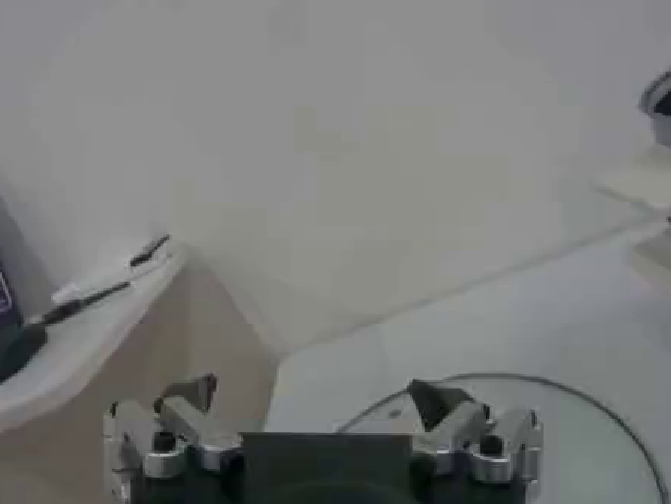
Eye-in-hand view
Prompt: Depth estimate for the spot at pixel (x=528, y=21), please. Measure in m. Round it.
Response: roughly 0.60 meters

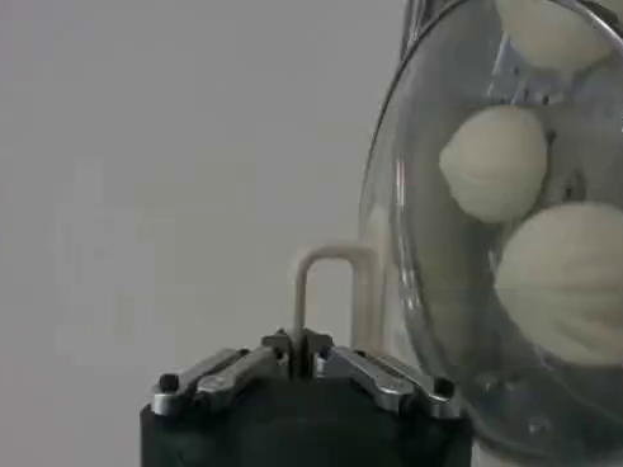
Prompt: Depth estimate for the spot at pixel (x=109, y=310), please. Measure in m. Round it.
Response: roughly 0.55 meters

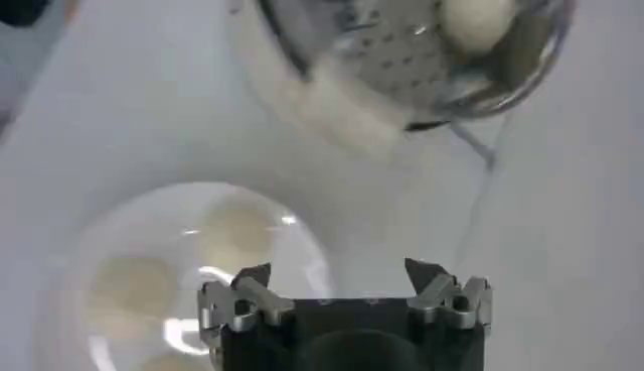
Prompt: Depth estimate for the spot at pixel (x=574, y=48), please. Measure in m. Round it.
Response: roughly 0.53 meters

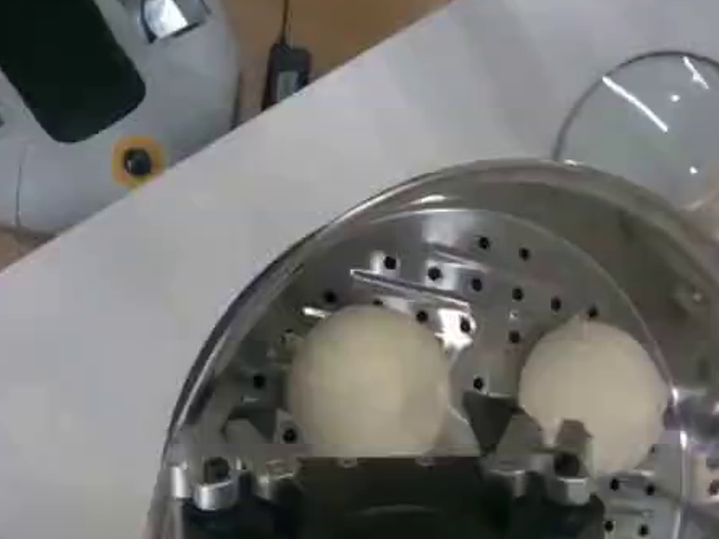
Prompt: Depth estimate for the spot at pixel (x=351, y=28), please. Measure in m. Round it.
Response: roughly 1.20 meters

